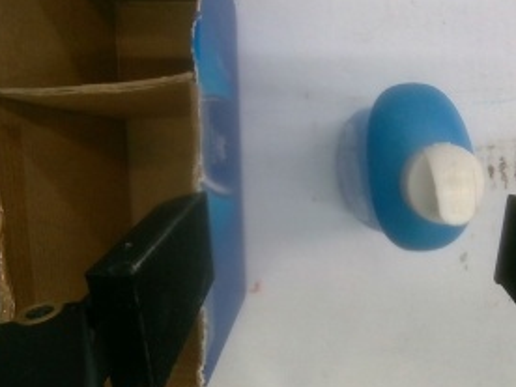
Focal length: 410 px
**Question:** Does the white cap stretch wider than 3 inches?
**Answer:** no

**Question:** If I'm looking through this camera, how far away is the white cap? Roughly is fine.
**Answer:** 6 inches

